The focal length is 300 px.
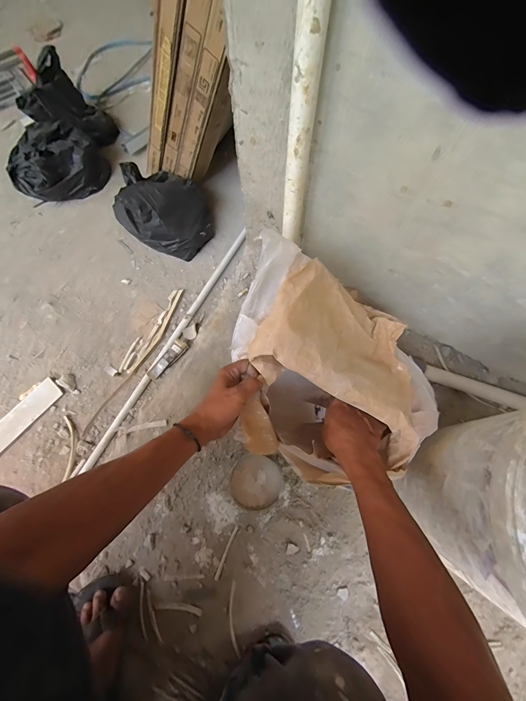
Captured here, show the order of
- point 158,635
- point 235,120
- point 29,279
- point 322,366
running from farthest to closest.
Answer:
point 29,279 → point 158,635 → point 235,120 → point 322,366

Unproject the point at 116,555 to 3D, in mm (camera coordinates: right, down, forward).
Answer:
(-281, 393, 581)

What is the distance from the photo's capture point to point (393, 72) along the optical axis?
0.33 m

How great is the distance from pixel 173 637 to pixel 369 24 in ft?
3.01

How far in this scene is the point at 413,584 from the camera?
0.981 ft

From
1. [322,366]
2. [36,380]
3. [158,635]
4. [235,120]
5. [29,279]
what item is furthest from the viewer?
[29,279]

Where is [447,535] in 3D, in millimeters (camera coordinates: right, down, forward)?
(269, 270, 442)

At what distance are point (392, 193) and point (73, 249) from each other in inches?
33.72

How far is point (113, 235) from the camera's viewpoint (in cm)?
87.3

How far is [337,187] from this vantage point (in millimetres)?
491

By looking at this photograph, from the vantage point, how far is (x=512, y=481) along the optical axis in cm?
31.4

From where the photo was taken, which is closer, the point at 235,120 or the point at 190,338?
the point at 235,120

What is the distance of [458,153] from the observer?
370mm

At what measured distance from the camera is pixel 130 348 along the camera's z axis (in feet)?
2.49

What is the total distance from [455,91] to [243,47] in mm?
264

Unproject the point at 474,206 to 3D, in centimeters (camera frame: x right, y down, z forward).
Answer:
(28.8, -19.6, 41.2)

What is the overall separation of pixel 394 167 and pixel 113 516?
1.819 ft

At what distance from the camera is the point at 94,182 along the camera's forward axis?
91.5cm

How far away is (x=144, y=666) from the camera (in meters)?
0.51

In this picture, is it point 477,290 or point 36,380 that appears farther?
point 36,380

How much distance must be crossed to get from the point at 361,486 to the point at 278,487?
235mm

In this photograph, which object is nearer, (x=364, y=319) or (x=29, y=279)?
(x=364, y=319)

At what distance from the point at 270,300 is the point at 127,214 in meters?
0.55
